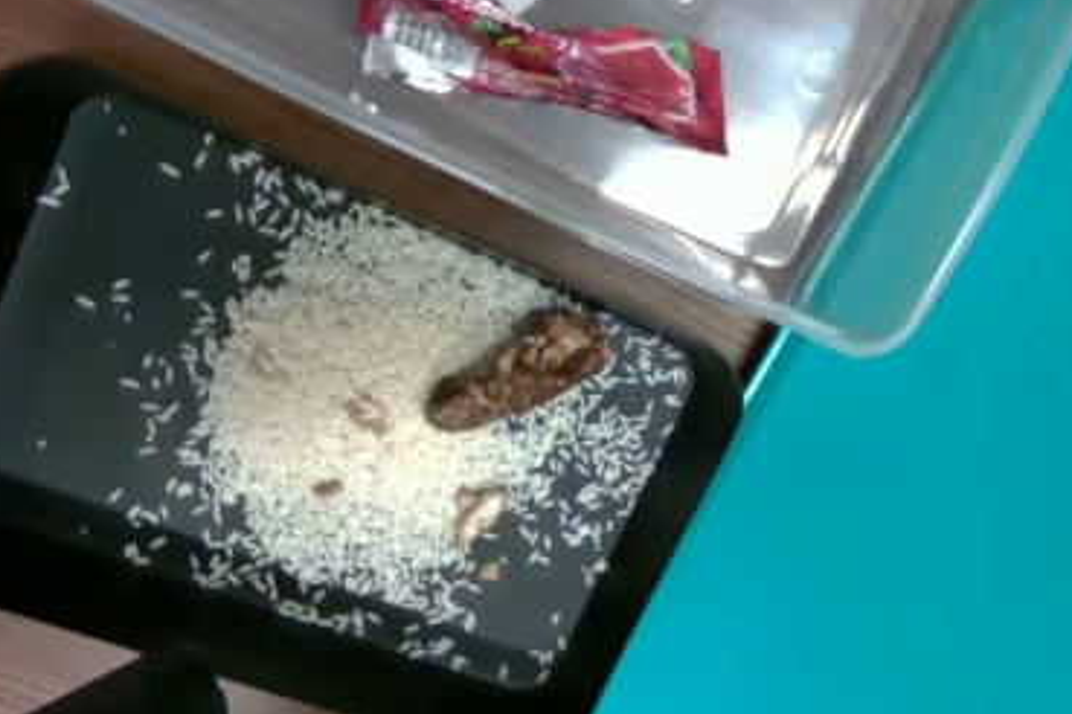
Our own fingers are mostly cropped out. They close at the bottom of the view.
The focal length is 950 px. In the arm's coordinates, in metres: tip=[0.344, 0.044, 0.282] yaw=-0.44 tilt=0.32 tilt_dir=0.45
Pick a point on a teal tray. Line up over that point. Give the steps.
Teal tray: pixel (1032, 506)
Going straight down, the gripper lands at: (524, 298)
Error right in the image ≈ 0.228 m
Error up in the image ≈ -0.102 m
Image right, in the arm's axes = (cos(yaw), sin(yaw)) = (cos(-0.44), sin(-0.44)) = (0.905, -0.426)
Image up, in the arm's axes = (-sin(yaw), cos(yaw)) = (0.426, 0.905)
Move = error right × image right + error up × image up = 0.228 × (0.905, -0.426) + (-0.102) × (0.426, 0.905) = (0.163, -0.189) m
Target = tip + move = (0.344, 0.044) + (0.163, -0.189) = (0.507, -0.145) m
Distance to move = √(0.163² + (-0.189)²) = 0.250 m
Already lined up (within 0.02 m)? 0.250 ≥ 0.02, so no
